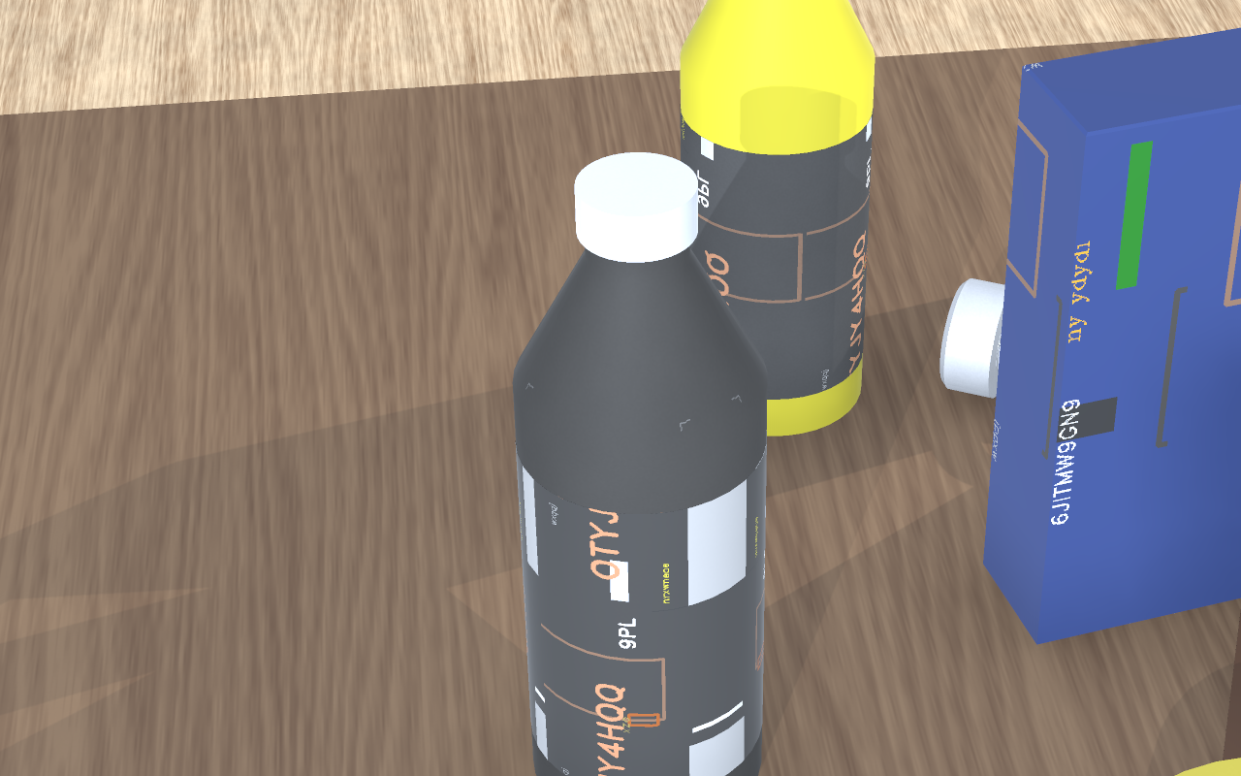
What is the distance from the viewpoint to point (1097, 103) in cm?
68.3

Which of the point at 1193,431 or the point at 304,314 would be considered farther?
the point at 304,314

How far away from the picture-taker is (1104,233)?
0.691 m

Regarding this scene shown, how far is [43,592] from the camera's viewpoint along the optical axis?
0.804 metres

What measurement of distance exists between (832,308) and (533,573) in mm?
196

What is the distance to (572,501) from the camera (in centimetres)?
65.3

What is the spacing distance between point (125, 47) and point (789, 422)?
197.5cm

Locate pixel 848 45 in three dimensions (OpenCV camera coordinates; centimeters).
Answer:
(7.0, -10.5, 79.5)

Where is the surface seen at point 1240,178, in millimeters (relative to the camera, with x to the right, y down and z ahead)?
(165, -56, 694)

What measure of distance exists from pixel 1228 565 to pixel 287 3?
2.131 metres

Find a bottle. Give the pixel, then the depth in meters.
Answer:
(642, 496), 0.645 meters

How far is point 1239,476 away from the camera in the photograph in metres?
0.758

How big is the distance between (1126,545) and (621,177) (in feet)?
0.713

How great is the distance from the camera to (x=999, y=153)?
3.303 ft

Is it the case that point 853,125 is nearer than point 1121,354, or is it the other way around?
point 1121,354

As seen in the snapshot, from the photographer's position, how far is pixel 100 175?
39.67 inches

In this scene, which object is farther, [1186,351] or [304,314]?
[304,314]

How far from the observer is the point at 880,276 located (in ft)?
3.078
